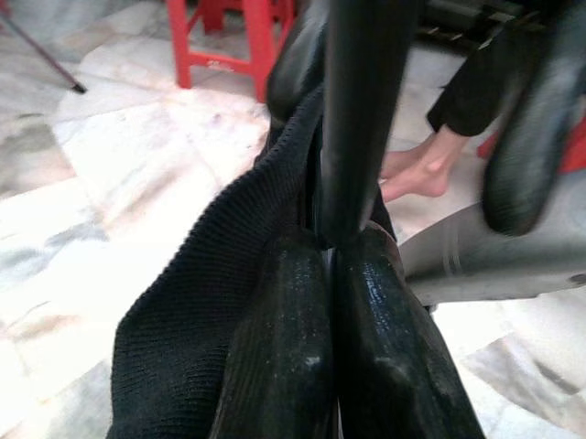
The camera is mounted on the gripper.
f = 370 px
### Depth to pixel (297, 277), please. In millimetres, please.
Roughly 66 millimetres.

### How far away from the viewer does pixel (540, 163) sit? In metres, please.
Around 0.089 metres.

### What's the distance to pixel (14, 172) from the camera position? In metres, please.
1.013 metres from the camera.

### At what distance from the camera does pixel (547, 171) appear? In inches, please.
It's about 3.5 inches away.

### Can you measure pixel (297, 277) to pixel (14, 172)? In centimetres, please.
Straight line: 123.9 centimetres.

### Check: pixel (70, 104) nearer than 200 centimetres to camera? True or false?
True.

